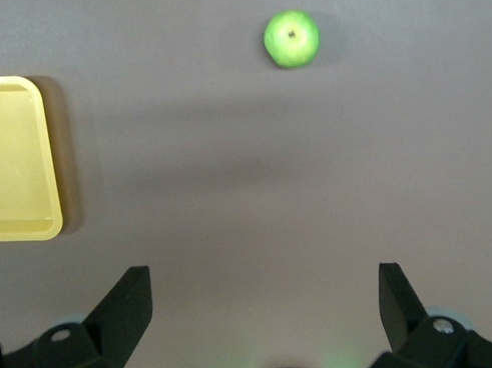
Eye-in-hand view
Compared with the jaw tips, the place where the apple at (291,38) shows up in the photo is higher.
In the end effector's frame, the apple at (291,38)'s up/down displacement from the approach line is 139mm up.
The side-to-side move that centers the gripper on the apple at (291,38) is 14mm to the right.
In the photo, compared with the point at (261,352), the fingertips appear higher.
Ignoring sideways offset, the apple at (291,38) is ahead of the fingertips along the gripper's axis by 359mm.
